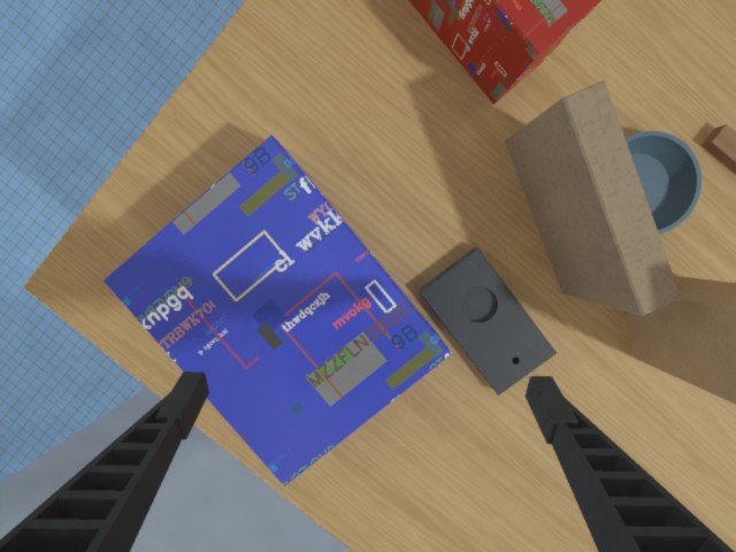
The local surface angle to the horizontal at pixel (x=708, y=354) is 90 degrees.
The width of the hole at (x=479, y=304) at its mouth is 0.8 inches.
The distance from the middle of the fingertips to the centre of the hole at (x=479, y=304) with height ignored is 2.4 inches.
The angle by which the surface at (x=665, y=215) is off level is 55 degrees.
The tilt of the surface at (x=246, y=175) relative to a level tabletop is 0 degrees.
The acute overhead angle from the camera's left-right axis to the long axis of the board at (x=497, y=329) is 52 degrees.
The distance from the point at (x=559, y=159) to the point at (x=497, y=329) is 3.8 inches.
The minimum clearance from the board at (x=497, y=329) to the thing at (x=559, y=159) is 1.0 inches.
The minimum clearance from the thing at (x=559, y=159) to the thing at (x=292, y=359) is 2.9 inches.
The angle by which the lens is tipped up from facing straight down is 5 degrees.
